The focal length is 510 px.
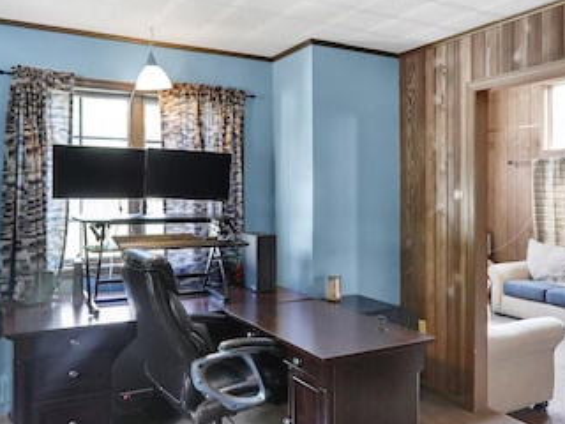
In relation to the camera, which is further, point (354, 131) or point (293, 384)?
point (354, 131)

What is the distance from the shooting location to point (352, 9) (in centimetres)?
313

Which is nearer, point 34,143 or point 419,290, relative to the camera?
point 34,143

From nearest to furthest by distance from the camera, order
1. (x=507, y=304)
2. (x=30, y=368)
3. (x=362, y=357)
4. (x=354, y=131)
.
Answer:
(x=362, y=357)
(x=30, y=368)
(x=354, y=131)
(x=507, y=304)

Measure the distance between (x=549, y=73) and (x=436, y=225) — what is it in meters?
1.29

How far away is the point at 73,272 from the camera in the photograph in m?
3.37

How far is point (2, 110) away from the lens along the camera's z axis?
131 inches

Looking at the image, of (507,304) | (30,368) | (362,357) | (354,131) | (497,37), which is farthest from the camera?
(507,304)

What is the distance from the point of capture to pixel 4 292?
3241 millimetres

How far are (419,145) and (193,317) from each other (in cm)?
215

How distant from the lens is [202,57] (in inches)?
154

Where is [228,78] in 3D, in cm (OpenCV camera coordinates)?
(-42, -105, 403)

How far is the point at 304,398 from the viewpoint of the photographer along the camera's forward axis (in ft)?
7.84

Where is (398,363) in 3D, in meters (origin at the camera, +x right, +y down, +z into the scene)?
(0.53, 0.68, 2.34)

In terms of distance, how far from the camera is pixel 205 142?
3839mm

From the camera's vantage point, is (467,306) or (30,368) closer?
(30,368)

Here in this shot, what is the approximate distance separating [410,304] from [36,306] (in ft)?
8.77

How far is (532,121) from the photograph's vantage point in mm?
6668

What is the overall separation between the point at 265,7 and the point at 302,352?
2.04 meters

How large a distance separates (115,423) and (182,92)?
2.27 m

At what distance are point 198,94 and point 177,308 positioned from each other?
6.29ft

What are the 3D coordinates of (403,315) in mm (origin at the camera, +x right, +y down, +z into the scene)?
(900, 760, 3806)

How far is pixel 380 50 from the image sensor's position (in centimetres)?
397
